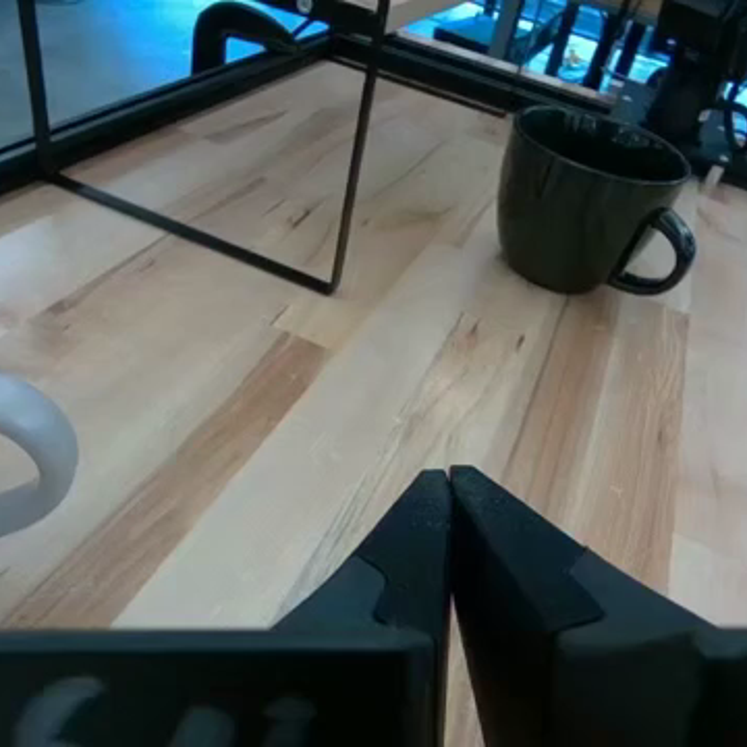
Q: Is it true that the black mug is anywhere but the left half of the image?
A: yes
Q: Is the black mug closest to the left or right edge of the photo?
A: right
